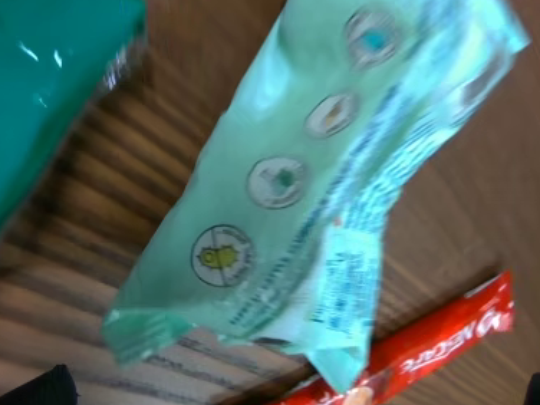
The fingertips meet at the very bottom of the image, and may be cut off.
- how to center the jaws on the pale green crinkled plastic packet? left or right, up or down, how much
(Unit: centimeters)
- Right 2.0 cm / up 6.5 cm.
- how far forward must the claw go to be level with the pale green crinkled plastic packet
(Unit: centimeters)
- 3.3 cm.
